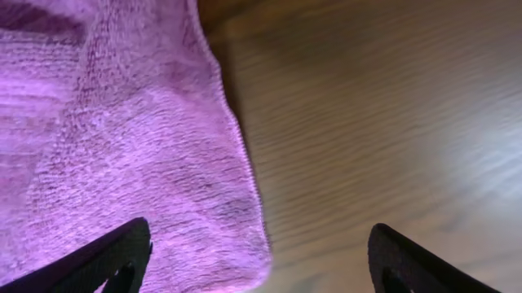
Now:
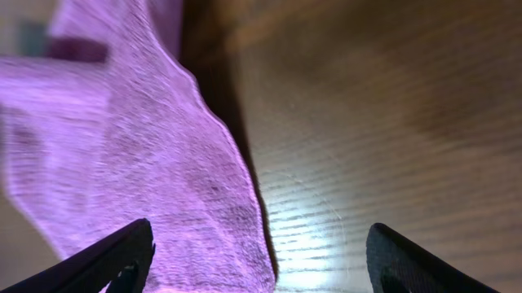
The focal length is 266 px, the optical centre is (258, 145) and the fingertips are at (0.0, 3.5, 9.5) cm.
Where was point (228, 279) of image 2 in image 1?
[222, 275]
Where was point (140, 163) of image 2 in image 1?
[108, 169]
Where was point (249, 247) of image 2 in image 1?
[251, 236]
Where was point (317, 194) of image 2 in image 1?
[312, 175]
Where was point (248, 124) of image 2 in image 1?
[246, 115]
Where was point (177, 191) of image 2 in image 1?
[154, 196]
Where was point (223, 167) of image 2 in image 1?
[219, 161]
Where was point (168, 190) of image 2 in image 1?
[141, 196]
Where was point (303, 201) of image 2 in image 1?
[298, 183]
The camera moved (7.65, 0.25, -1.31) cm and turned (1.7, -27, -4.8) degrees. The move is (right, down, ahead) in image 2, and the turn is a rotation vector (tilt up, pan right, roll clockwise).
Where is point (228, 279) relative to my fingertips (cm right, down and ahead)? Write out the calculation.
Same point in image 1: (222, 275)
Lens distortion: small
With the camera's turn undone = (222, 275) rotated by (-1.7, 27, 4.8) degrees = (339, 292)
Disparity in x = 339 − 228 = 111 px
Pixels from centre = 339 − 258 = 81 px
Depth = (focal length × move right − pixels from centre × move ahead) / disparity = (266 × 7.65 − 81 × (-1.31)) / 111 = (2034.9 − (-106.11)) / 111 = 2141.01 / 111 = 19.3 cm
Right of the camera ≈ -2.2 cm
Down from the camera ≈ 9.9 cm
Offset = (right, down, depth) − fingertips = (-2.2, 9.9, 19.3) − (0.0, 3.5, 9.5) = (-2.2, 6.4, 9.8) cm
Would the fingertips close on that exact spot? no
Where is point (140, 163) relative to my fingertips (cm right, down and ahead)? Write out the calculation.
Same point in image 1: (108, 169)
Lens distortion: small
With the camera's turn undone = (108, 169) rotated by (-1.7, 27, 4.8) degrees = (245, 167)
Disparity in x = 245 − 140 = 105 px
Pixels from centre = 245 − 258 = -13 px
Depth = (focal length × move right − pixels from centre × move ahead) / disparity = (266 × 7.65 − (-13) × (-1.31)) / 105 = (2034.9 − 17.03) / 105 = 2017.87 / 105 = 19.2 cm
Right of the camera = (x − centre x) × depth / focal length = (140 − 258) × 19.2 / 266 = -8.5 cm
Down from the camera = (y − centre y) × depth / focal length = (163 − 145) × 19.2 / 266 = 1.3 cm
Offset = (right, down, depth) − fingertips = (-8.5, 1.3, 19.2) − (0.0, 3.5, 9.5) = (-8.5, -2.2, 9.7) cm
Would the fingertips close on that exact spot? no
